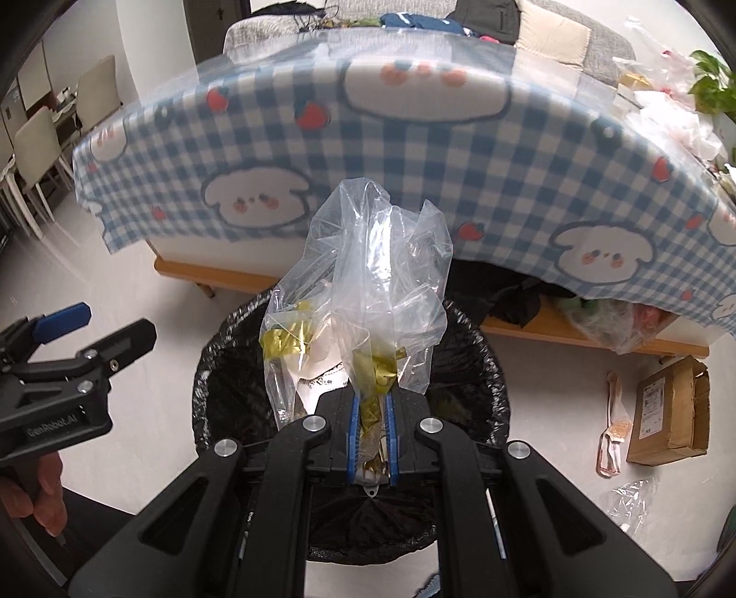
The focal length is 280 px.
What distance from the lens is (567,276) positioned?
9.24 inches

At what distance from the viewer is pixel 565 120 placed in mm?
122

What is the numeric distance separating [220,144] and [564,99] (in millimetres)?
259

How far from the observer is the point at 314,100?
0.150 metres

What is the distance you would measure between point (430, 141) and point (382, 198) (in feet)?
0.326

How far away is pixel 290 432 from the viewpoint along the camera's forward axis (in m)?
0.070

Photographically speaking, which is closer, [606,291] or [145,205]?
[606,291]

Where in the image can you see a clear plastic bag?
[368, 295]

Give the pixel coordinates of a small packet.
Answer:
(612, 437)

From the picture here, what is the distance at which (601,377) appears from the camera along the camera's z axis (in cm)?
46.4

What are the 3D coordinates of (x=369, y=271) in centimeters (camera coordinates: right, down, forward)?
(-0.2, -0.9, 9.5)

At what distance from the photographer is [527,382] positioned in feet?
1.555

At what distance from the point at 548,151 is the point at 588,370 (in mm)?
542

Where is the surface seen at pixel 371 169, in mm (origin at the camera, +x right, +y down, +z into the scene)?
(-3, -97, 196)

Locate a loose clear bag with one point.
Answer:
(640, 497)

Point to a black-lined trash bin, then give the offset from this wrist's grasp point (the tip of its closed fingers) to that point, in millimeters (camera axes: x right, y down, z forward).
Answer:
(212,364), offset (-156, 25, 104)

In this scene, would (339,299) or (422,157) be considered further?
(422,157)

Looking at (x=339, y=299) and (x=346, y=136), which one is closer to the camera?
(x=339, y=299)

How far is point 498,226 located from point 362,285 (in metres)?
0.171

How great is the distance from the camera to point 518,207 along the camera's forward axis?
0.193m

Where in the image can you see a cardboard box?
[667, 414]

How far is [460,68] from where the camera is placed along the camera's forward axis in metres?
0.123
